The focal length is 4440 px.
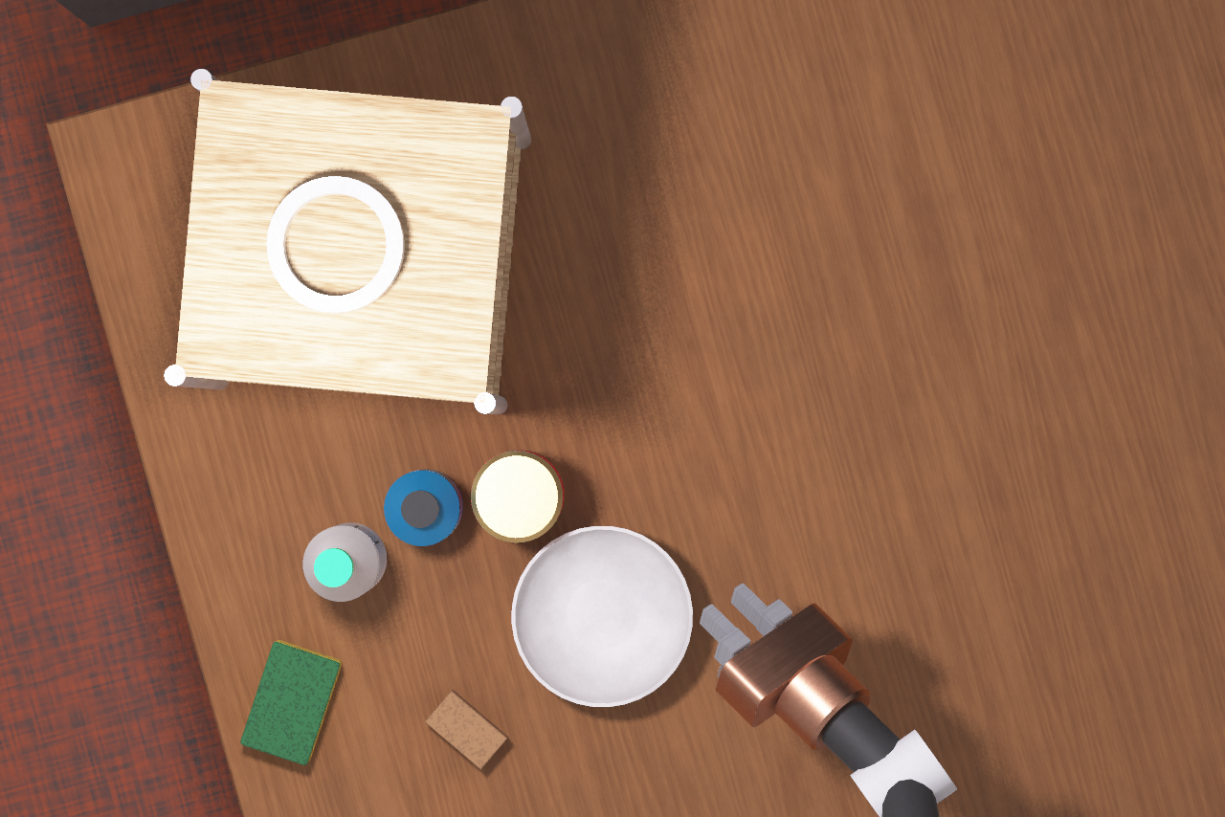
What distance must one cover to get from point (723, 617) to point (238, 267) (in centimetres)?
51.3

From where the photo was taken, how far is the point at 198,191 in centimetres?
329.6

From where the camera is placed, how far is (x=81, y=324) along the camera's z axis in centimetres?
444.0

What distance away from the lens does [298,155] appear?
3296 mm

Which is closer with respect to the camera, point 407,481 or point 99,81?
point 407,481

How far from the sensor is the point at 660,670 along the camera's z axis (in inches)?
143.38

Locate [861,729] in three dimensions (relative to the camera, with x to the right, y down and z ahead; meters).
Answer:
(0.195, 0.251, 3.469)

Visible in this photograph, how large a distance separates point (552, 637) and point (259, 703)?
24.7 cm

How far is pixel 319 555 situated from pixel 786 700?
0.384 meters

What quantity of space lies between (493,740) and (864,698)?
336 millimetres

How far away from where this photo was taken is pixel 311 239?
10.812 feet

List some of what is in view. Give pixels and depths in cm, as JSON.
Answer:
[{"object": "sponge", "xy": [291, 702], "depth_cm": 363.8}]

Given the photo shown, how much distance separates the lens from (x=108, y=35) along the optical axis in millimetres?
4441

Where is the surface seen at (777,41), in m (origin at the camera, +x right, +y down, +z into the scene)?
(0.137, -0.304, 3.676)

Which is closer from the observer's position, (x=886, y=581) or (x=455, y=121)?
(x=455, y=121)

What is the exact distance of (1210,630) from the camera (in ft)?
12.055

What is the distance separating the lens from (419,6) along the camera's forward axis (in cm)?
444.1

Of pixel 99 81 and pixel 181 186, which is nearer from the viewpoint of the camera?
pixel 181 186
